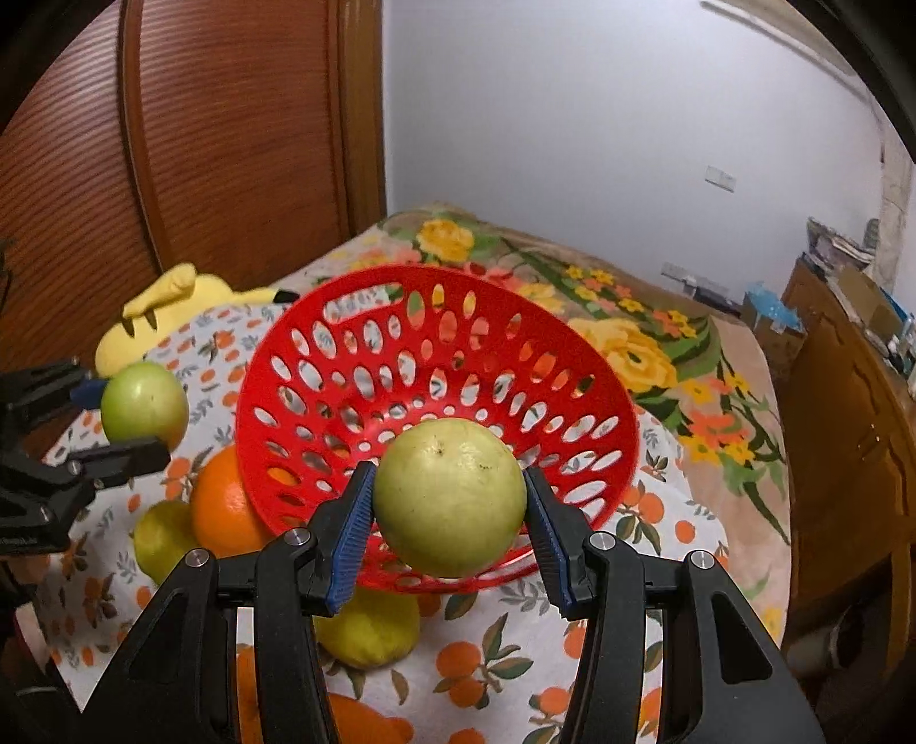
The estimated width of the pale green fruit at (450, 499) is 0.05 m.
Between the yellow plush toy and the pale green fruit at (450, 499), the greater distance from the camera belongs to the yellow plush toy.
